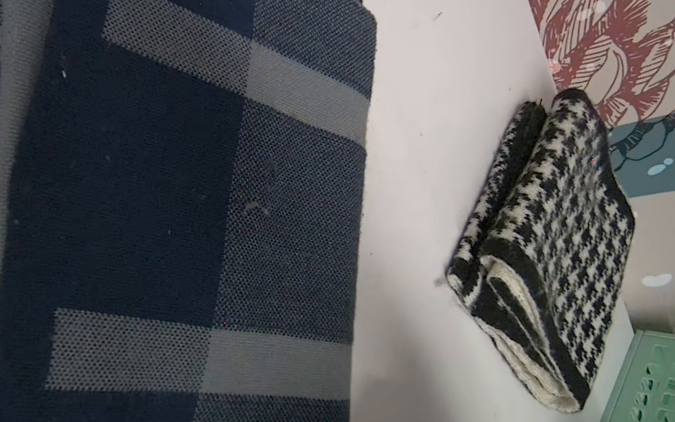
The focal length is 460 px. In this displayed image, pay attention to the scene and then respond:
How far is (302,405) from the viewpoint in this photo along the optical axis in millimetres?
259

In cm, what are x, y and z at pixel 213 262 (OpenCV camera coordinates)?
(-6.3, 2.5, 22.6)

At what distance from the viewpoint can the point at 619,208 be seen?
519 millimetres

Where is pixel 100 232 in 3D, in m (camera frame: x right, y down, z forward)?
(-0.104, 0.009, 0.184)

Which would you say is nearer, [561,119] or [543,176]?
[543,176]

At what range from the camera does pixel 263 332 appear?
24.4 cm

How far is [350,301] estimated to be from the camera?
29.3 cm

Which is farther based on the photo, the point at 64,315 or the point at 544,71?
the point at 544,71

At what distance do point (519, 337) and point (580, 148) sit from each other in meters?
0.160

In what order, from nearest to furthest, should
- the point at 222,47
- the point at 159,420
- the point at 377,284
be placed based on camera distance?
the point at 159,420 < the point at 222,47 < the point at 377,284

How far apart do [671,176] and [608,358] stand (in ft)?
0.654

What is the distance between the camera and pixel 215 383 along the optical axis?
0.728ft

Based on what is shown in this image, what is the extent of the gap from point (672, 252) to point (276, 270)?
0.569 meters

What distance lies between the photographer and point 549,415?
51.1cm

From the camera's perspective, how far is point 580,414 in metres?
0.558

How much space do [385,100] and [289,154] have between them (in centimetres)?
11.9

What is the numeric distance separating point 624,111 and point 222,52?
0.500 metres

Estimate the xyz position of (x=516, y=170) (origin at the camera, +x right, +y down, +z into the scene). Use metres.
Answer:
(0.144, -0.032, 0.441)

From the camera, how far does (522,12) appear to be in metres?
0.507

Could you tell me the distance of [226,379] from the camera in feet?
0.743

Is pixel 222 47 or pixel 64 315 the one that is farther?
pixel 222 47

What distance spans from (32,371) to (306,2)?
23.3cm

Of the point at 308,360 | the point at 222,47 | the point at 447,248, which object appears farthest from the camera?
the point at 447,248
